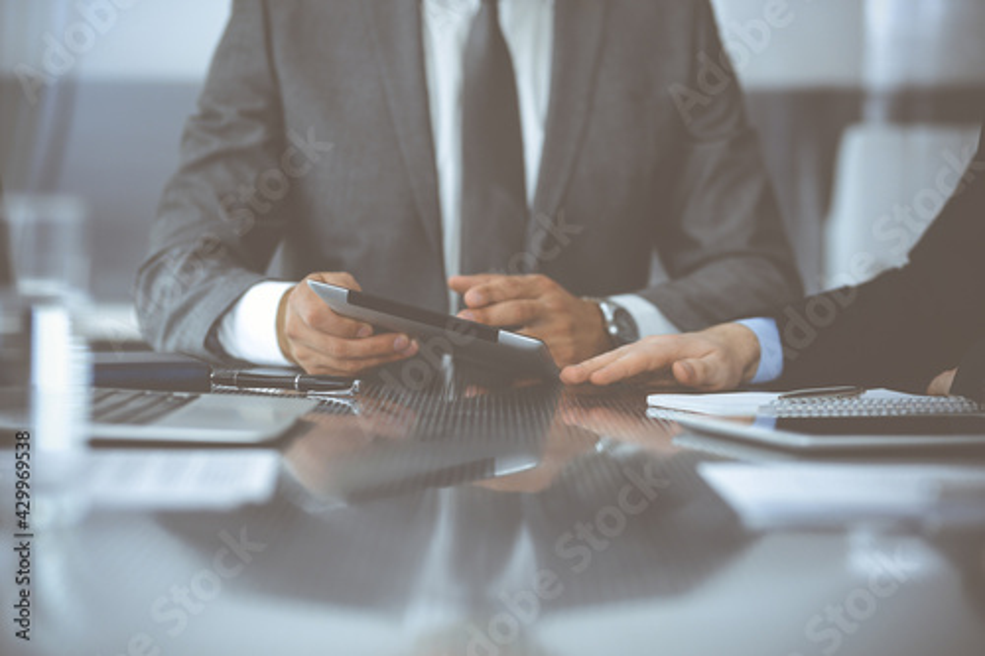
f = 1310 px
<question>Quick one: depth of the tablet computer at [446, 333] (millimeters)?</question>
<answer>That's 1151 mm.</answer>
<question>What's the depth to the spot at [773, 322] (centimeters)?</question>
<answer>The camera is 133 cm from the spot at [773, 322].</answer>
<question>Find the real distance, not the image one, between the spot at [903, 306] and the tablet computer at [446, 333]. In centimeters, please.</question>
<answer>Roughly 51 cm in a straight line.</answer>
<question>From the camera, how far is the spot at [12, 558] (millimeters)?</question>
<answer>Estimated at 676 mm.</answer>
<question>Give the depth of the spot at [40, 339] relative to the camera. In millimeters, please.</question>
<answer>The depth is 939 mm.</answer>
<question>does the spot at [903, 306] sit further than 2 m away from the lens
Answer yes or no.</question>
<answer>No.</answer>
